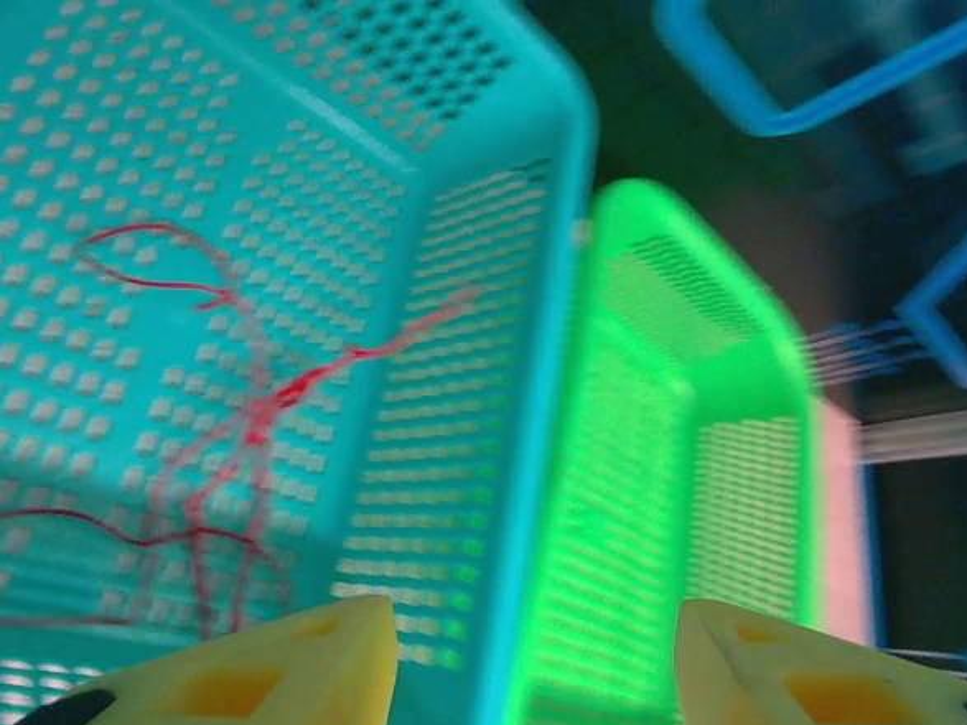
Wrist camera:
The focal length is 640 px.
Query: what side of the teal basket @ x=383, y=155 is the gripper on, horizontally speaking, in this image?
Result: right
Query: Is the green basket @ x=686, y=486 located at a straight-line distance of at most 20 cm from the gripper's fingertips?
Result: no
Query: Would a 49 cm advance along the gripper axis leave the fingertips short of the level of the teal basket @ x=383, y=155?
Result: no
